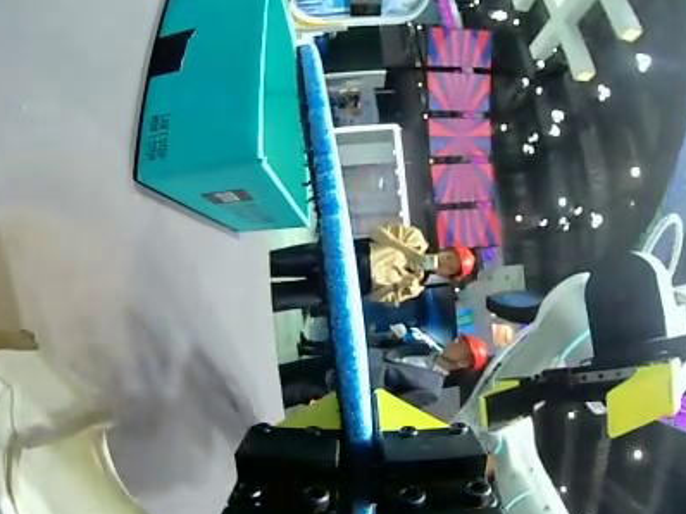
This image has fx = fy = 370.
Q: How far away from the viewer does point x=571, y=114 sit?
Options: 50.4 ft | 15.8 ft | 28.2 ft
A: 15.8 ft
Q: How far is point x=309, y=266 located from point x=629, y=295?
Options: 6.4 ft | 10.2 ft | 4.0 ft
A: 6.4 ft
Q: Camera distance of point x=566, y=156?
Options: 29.2 ft | 5.7 ft | 16.9 ft | 9.8 ft
A: 16.9 ft
Q: Which is at a greater distance from the camera, point x=673, y=130 or point x=629, y=295?
Options: point x=673, y=130 | point x=629, y=295
A: point x=673, y=130
Q: Say which is nearer to the lens: point x=424, y=168 or point x=131, y=359.
Options: point x=131, y=359 | point x=424, y=168
A: point x=131, y=359
Q: Can you tell how far point x=309, y=266 is from the camera?
Options: 6.9 ft | 3.5 ft
A: 6.9 ft
